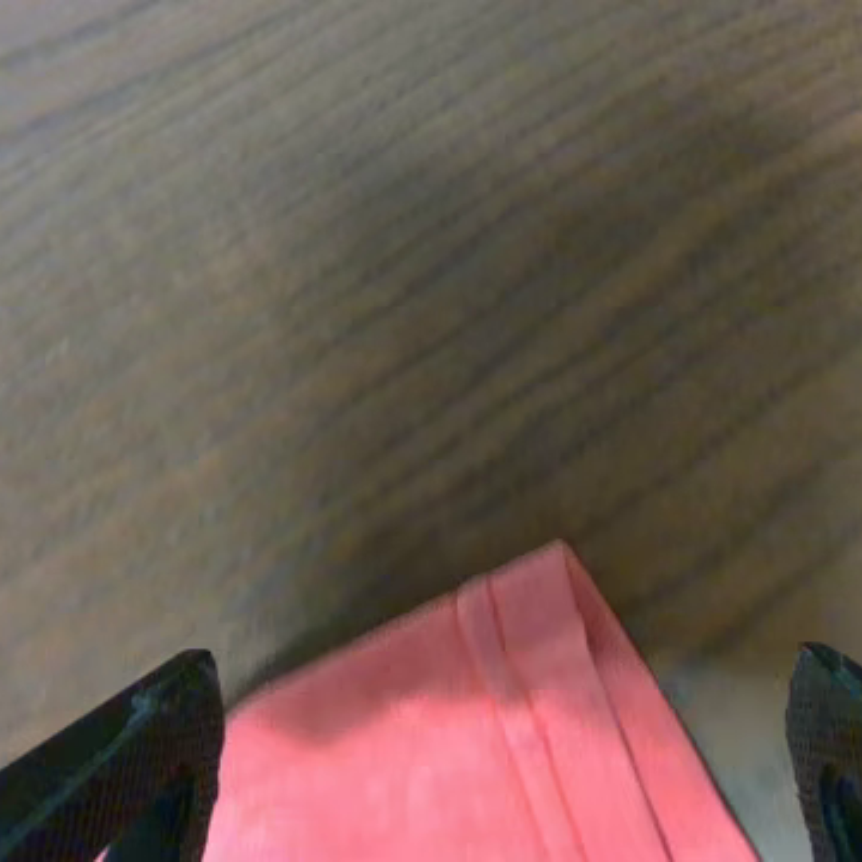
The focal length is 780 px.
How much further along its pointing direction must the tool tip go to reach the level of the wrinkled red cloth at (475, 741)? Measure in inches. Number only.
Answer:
0.9
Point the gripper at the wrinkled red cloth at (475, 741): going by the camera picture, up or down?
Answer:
down
